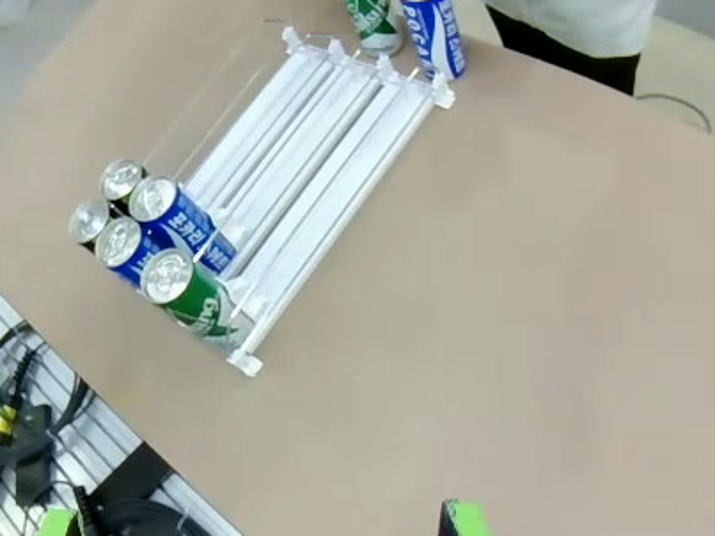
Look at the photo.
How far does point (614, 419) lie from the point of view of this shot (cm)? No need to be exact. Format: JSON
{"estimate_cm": 52}
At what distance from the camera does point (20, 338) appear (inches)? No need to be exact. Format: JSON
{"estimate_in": 37}
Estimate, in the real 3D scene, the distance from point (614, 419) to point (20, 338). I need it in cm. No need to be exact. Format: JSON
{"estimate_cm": 87}
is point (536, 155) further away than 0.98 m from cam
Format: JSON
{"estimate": false}
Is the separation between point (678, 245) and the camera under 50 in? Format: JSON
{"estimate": true}
